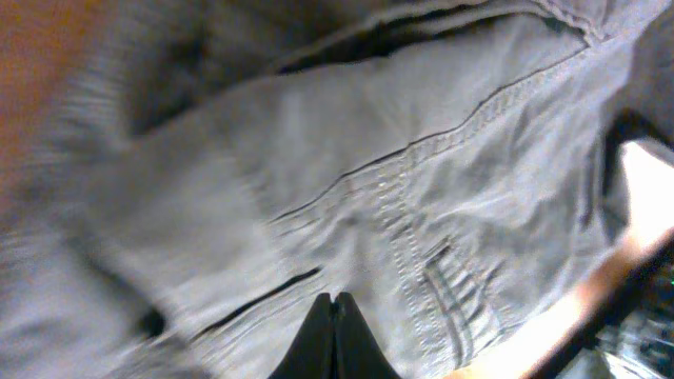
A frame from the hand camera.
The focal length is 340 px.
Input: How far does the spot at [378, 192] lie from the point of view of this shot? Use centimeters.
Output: 11.8 centimeters
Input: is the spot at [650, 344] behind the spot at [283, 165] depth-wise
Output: Yes
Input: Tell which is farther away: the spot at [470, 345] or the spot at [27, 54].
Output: The spot at [470, 345]
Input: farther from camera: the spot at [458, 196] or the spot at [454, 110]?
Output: The spot at [458, 196]
